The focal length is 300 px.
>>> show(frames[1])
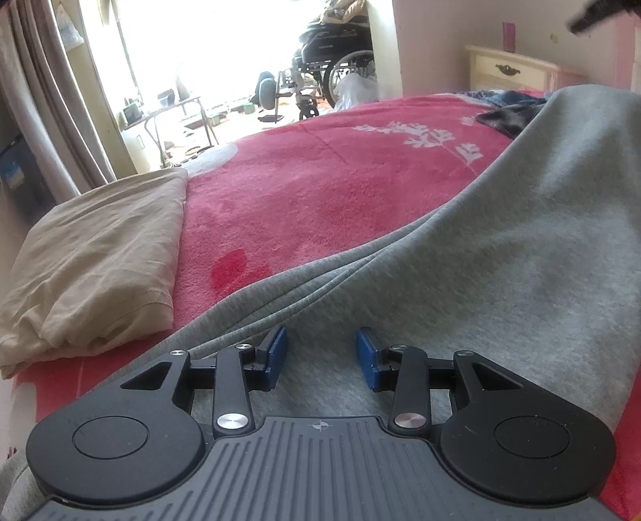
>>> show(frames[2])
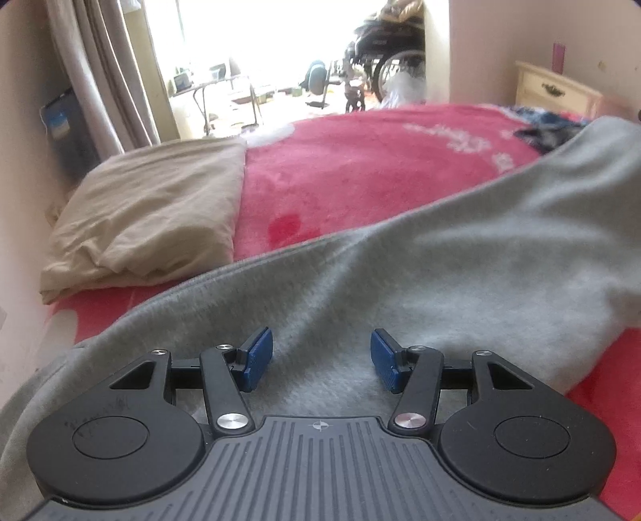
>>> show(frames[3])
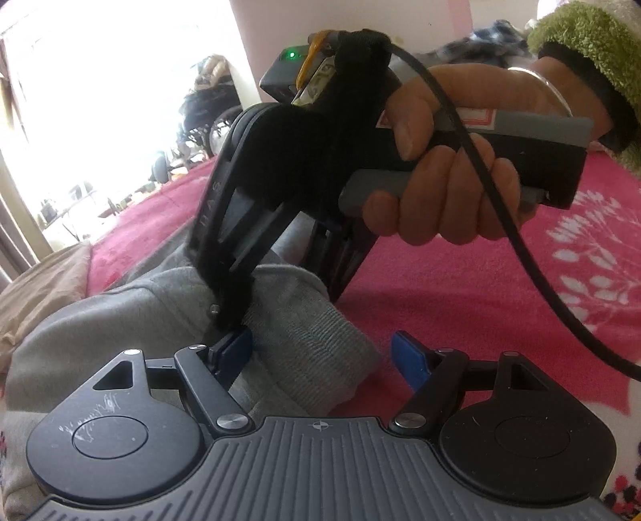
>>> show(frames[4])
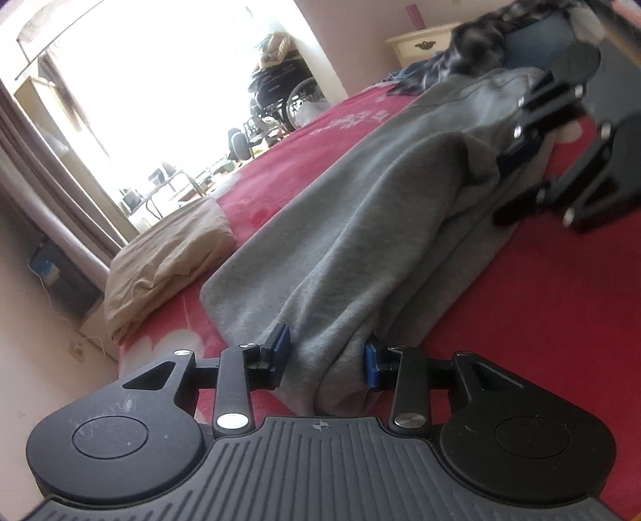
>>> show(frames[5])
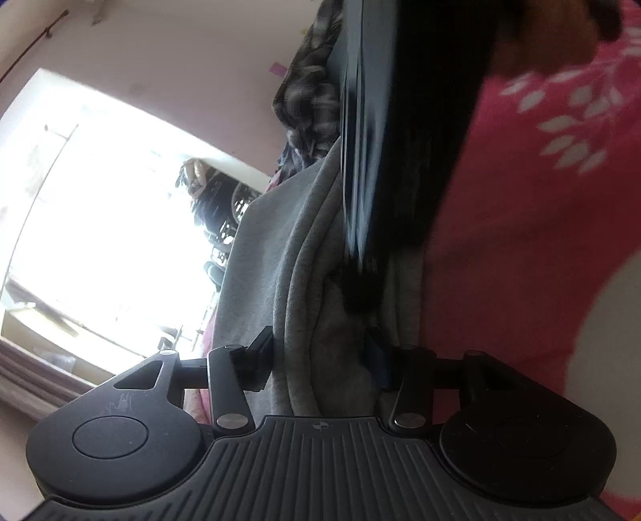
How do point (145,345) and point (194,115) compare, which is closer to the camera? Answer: Point (194,115), by the look of it.
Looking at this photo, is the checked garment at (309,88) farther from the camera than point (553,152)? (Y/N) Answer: Y
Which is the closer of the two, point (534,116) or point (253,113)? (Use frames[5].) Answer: The closer one is point (534,116).
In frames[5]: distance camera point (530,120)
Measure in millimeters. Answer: It's about 133 millimetres away.
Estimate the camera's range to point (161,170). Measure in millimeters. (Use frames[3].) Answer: It's roughly 1934 millimetres from the lens.
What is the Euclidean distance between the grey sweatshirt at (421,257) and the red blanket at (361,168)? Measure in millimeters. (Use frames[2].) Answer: 174 millimetres
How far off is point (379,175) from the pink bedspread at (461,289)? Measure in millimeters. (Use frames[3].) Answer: 102 millimetres or so.
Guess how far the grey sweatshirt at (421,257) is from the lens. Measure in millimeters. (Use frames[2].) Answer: I'd say 199 millimetres.
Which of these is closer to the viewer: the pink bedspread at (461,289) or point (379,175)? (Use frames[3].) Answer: Point (379,175) is closest.
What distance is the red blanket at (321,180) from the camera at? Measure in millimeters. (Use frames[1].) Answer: Roughly 302 millimetres.
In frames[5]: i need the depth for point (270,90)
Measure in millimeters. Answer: 1708 millimetres from the camera.
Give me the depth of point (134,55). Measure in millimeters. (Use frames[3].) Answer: 1899 millimetres or so.
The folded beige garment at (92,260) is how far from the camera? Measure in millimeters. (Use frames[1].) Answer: Looks like 212 millimetres.
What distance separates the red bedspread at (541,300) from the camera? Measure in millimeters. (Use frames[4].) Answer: 145 millimetres or so.
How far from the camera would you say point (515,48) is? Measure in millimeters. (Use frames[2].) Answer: Point (515,48) sits about 1078 millimetres away.
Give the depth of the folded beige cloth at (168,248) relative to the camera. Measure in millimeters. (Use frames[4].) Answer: 401 millimetres, roughly.
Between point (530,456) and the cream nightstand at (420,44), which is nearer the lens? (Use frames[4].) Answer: Point (530,456) sits closer.
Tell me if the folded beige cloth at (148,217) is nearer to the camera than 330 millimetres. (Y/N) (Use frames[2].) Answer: Y
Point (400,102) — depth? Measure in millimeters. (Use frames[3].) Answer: Its depth is about 121 millimetres.
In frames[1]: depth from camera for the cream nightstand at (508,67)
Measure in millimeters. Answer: Around 999 millimetres.
